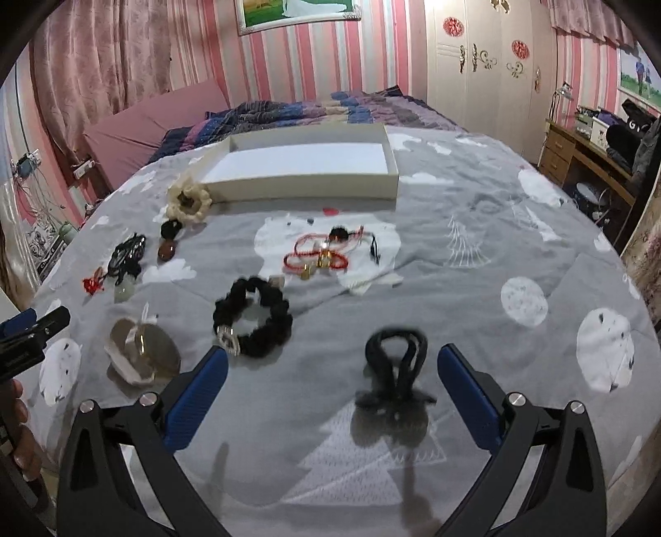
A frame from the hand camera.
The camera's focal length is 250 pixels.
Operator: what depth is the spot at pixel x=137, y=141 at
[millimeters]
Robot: That's 1244 millimeters.
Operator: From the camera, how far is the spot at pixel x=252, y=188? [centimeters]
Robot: The camera is 30.5 centimeters from the spot at pixel x=252, y=188.
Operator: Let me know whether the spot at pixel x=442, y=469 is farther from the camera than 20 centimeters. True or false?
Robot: false
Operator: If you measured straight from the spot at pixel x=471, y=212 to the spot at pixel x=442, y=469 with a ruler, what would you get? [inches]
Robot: It's about 10.8 inches.
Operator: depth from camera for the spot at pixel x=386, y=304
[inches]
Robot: About 7.6 inches from the camera.
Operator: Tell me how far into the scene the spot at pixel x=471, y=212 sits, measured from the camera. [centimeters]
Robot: It's roughly 27.2 centimeters from the lens.
